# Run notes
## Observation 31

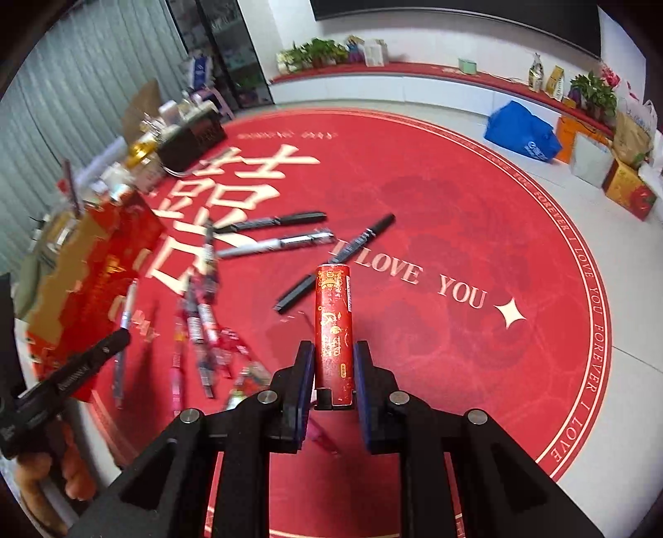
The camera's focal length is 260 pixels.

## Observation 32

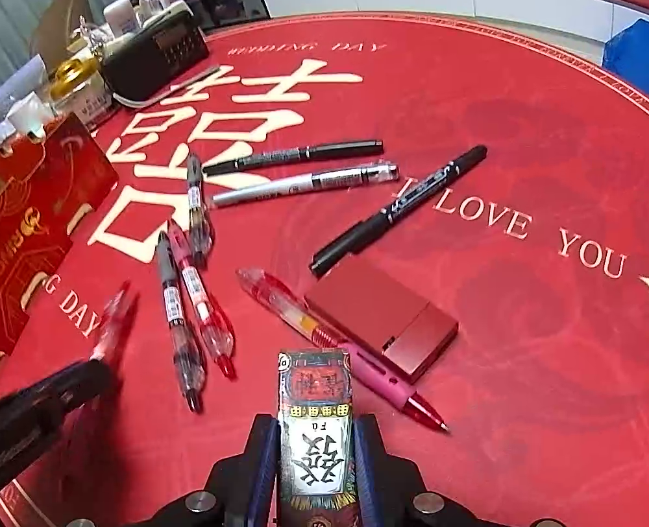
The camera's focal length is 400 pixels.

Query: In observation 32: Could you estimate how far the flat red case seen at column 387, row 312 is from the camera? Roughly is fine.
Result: roughly 180 mm
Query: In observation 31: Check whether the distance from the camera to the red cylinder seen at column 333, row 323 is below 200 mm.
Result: yes
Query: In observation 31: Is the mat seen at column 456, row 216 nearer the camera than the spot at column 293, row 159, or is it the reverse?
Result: the mat seen at column 456, row 216
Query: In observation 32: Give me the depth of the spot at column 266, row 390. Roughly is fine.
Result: roughly 181 mm
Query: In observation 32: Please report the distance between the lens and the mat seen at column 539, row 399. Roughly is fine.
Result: roughly 145 mm
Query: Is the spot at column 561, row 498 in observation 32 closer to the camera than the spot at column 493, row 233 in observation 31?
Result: yes
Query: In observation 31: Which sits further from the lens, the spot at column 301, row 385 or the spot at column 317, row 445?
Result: the spot at column 317, row 445
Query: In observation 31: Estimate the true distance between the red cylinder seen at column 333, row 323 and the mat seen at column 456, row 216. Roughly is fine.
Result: roughly 189 mm
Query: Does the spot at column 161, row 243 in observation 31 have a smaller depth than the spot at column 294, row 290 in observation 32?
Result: no
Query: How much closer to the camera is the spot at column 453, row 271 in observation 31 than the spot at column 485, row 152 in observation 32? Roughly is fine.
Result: 42 mm
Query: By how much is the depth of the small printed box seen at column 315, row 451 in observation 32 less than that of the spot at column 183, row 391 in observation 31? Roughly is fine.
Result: 82 mm
